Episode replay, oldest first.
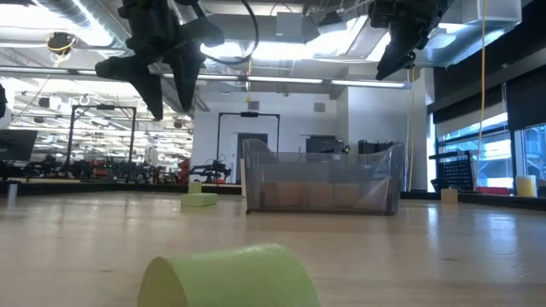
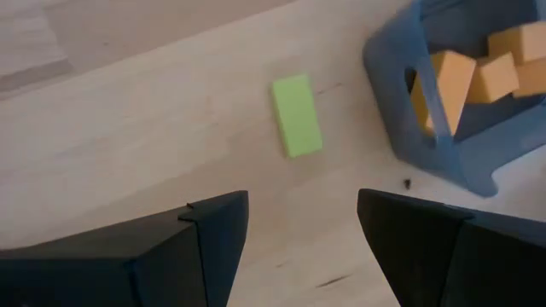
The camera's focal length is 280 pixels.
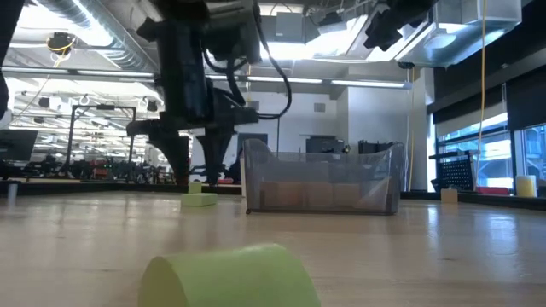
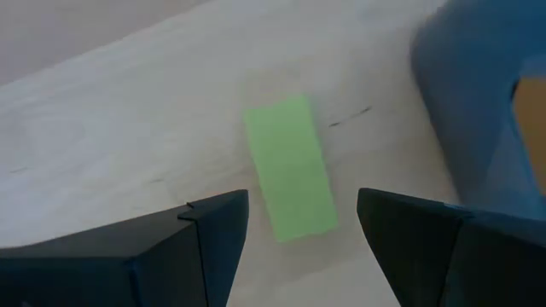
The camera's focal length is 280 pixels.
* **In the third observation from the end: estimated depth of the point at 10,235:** 7.8 inches
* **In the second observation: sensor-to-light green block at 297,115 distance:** 8.5 inches
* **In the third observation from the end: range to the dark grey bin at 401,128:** 8.7 inches
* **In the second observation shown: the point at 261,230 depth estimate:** 9.3 inches
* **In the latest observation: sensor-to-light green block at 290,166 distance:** 4.8 inches
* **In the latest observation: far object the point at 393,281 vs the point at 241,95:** The point at 241,95
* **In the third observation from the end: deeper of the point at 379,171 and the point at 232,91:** The point at 379,171
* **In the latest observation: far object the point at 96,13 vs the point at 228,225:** The point at 96,13
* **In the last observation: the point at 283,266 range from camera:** 5.6 inches
